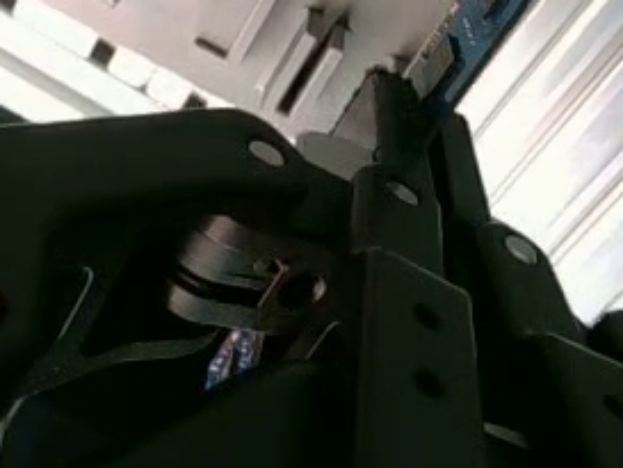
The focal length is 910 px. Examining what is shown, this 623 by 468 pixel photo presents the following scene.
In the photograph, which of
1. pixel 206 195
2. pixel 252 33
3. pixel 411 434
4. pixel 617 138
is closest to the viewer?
pixel 411 434

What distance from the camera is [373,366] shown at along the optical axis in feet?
0.28

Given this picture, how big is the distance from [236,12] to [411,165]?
19.6cm

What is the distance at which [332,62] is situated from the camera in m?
0.31

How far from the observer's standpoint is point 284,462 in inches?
3.15

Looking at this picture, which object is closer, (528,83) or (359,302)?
(359,302)

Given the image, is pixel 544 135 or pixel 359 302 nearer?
pixel 359 302

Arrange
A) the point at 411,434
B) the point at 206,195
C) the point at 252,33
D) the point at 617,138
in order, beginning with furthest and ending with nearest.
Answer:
the point at 617,138, the point at 252,33, the point at 206,195, the point at 411,434

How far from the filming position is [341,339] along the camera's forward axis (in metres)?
0.10

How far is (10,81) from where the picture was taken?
0.35 metres

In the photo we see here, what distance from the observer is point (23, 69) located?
1.162ft

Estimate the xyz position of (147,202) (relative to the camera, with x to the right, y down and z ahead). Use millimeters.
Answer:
(-18, -4, 101)

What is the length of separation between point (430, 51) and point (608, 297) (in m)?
0.26

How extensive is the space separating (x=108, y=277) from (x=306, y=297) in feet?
0.09

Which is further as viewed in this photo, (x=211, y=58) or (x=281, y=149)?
(x=211, y=58)

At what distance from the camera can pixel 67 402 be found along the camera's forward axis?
0.10m

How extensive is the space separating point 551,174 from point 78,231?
0.945 feet

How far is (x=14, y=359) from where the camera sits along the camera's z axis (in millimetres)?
75

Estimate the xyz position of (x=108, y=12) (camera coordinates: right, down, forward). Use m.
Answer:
(-0.074, -0.080, 0.328)

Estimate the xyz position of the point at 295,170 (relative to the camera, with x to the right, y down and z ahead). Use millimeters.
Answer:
(-2, -9, 120)

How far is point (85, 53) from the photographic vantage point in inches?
13.56

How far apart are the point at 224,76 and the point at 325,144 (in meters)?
0.20
